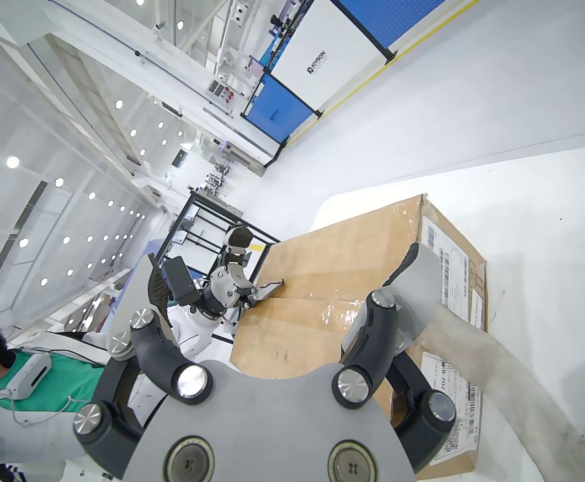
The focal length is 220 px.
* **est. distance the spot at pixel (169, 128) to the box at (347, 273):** 6.86 m
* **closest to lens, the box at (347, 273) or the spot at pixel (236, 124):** the box at (347, 273)
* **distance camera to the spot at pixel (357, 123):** 2.32 m
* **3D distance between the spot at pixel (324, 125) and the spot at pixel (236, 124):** 2.24 m
